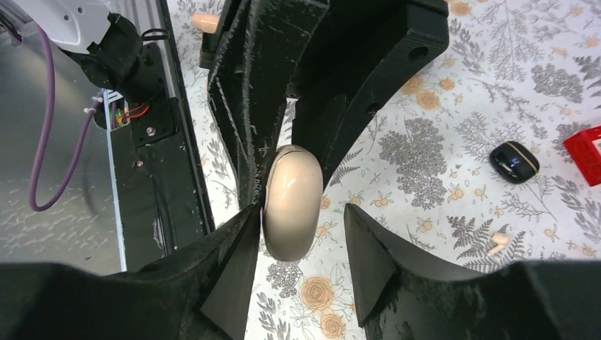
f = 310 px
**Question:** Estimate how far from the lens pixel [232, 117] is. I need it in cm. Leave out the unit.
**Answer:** 15.3

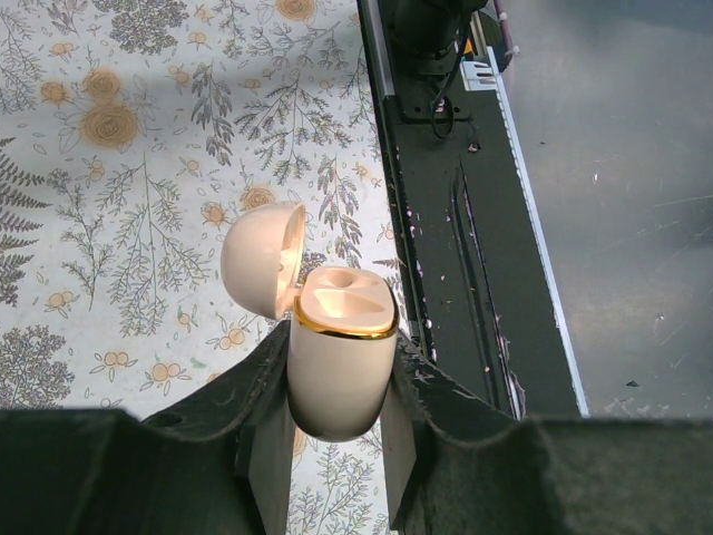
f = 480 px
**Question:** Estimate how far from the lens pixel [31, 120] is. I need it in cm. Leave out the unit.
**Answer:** 38.6

